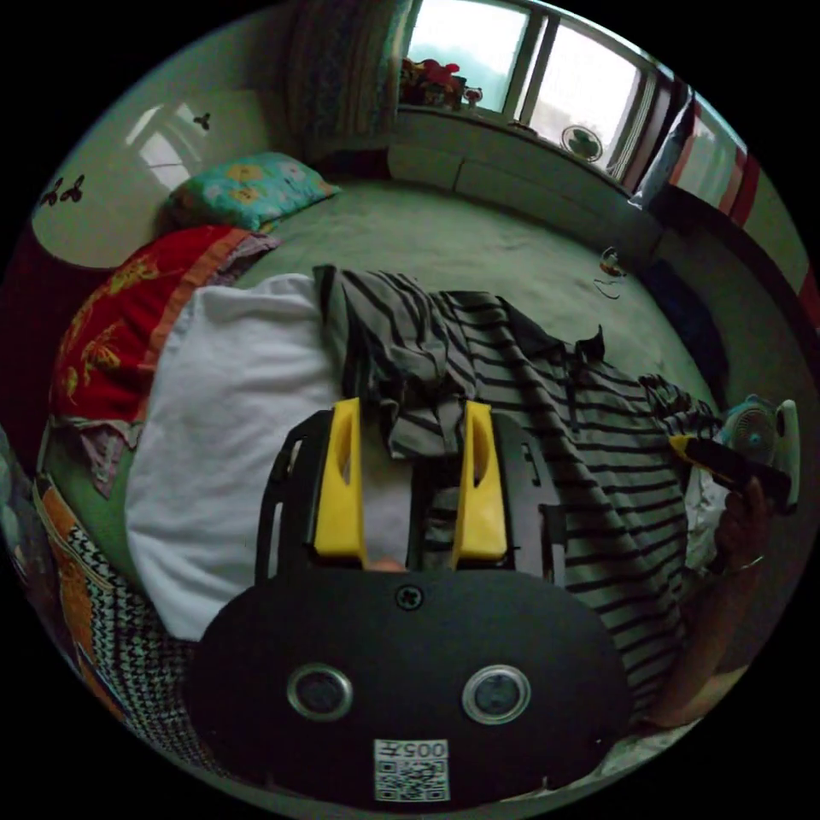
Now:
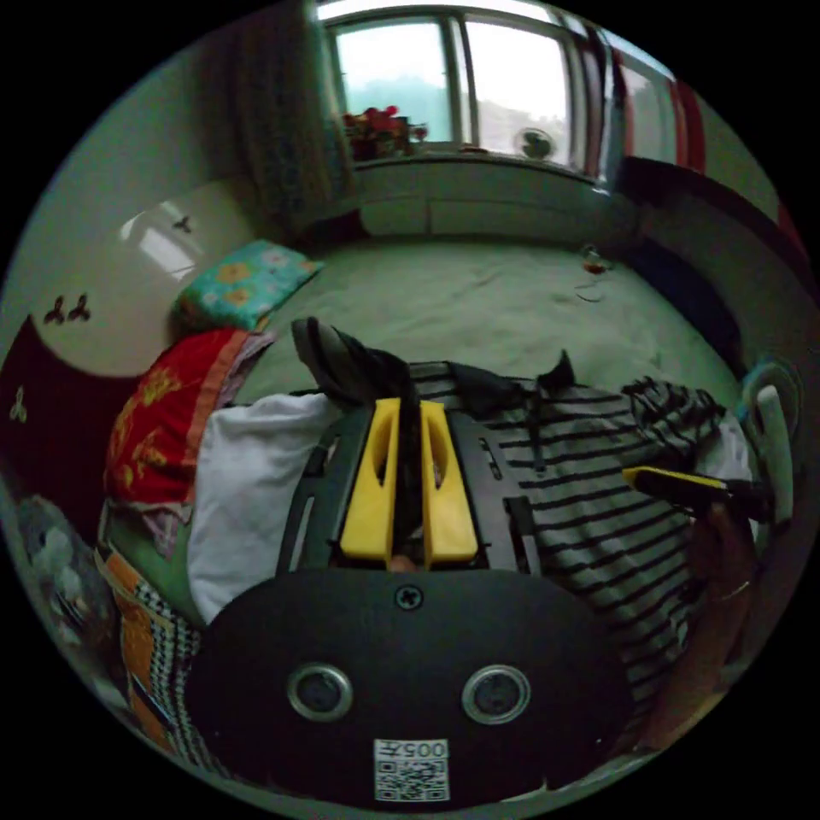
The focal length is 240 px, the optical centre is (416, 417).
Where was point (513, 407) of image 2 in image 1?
[555, 364]
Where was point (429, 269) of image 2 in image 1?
[457, 220]
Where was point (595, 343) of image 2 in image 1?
[613, 333]
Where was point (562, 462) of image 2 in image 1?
[592, 429]
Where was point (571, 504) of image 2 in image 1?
[600, 472]
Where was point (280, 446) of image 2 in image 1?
[293, 337]
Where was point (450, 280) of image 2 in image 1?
[479, 235]
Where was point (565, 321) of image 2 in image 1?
[587, 305]
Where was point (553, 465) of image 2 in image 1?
[584, 429]
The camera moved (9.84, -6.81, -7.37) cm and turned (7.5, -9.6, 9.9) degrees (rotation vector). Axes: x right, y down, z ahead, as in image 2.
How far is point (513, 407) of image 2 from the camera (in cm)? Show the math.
In image 1: (555, 364)
Lens distortion: too large to triangulate
Depth ≈ 39.6 cm
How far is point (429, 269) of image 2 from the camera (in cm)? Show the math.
In image 1: (457, 220)
Lens distortion: too large to triangulate
Depth ≈ 79.7 cm
